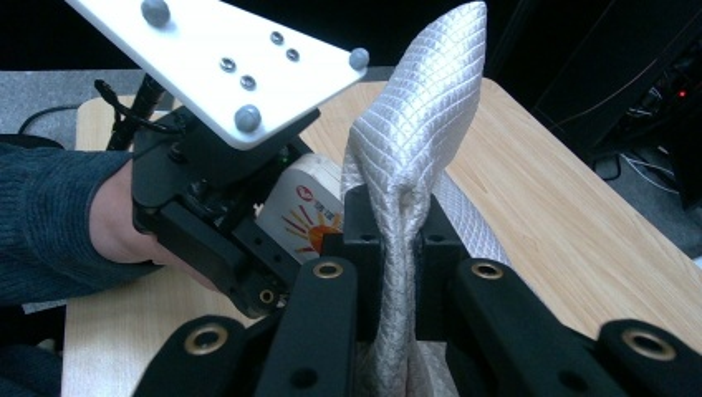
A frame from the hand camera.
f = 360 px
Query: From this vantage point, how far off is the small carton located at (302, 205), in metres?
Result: About 0.122 metres
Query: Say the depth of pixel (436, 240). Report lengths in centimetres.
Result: About 8.0 centimetres
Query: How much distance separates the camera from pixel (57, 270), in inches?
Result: About 7.6 inches
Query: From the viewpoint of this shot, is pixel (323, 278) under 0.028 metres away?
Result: No
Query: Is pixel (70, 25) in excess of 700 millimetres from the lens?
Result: Yes
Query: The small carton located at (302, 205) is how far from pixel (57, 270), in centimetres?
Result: About 16.2 centimetres
